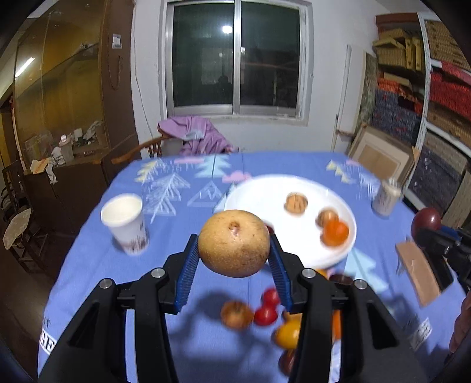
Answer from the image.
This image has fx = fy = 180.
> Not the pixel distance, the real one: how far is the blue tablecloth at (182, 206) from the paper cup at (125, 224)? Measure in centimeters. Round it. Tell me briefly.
It's about 16 centimetres.
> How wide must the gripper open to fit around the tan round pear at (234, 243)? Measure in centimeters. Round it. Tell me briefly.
roughly 4 centimetres
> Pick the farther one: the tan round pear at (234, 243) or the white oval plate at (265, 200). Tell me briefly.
The white oval plate, I'd say.
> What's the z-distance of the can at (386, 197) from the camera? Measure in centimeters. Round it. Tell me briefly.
Close to 32 centimetres.
